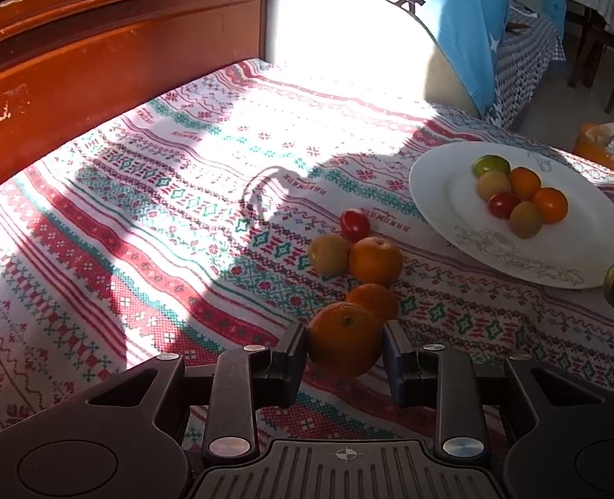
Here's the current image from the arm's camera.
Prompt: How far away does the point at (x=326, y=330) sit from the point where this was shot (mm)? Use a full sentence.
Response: The camera sees the point at (x=326, y=330) at a depth of 138 millimeters.

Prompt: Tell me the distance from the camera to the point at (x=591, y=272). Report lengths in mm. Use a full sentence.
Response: The point at (x=591, y=272) sits 232 millimeters from the camera.

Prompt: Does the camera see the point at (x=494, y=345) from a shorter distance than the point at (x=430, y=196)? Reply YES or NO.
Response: YES

